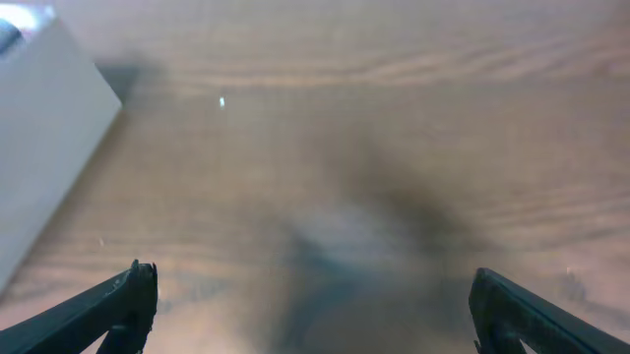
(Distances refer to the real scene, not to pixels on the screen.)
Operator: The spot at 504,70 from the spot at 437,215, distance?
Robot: ~178 mm.
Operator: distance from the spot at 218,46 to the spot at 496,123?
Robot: ~283 mm.
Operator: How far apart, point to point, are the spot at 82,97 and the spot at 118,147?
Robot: ~46 mm.
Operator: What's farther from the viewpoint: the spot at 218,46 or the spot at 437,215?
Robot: The spot at 218,46.
